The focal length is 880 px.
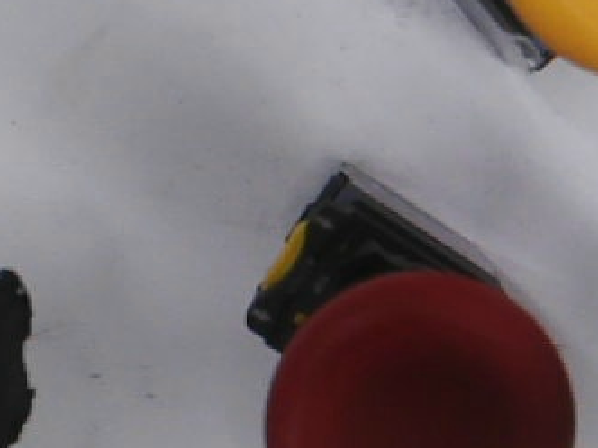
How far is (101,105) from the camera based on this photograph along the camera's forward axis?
6.91 inches

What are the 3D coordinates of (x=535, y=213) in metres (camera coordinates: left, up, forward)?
(-0.049, 0.002, 0.180)

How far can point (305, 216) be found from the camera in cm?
16.4

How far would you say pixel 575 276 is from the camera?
0.183m

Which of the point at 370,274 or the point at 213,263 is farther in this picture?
the point at 213,263

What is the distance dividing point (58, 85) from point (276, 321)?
0.067 m

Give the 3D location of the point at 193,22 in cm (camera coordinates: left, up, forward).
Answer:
(2.1, 4.0, 17.2)

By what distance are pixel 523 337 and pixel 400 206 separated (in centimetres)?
6.5

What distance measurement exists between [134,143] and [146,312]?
35 millimetres

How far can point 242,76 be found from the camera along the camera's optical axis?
17.4 centimetres

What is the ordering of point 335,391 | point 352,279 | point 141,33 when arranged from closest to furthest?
1. point 335,391
2. point 352,279
3. point 141,33

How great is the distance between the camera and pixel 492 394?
0.108 m

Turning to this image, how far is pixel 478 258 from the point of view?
0.582 ft

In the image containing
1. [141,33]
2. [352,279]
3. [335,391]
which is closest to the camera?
[335,391]

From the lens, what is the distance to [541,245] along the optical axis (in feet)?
0.597

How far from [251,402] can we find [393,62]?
0.251 feet

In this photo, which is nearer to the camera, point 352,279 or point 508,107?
point 352,279

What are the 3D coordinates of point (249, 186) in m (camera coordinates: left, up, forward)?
(0.010, 0.008, 0.179)

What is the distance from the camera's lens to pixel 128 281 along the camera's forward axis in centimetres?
18.4

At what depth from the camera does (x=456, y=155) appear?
7.00 inches

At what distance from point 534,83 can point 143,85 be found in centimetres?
7.8

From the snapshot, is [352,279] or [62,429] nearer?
[352,279]
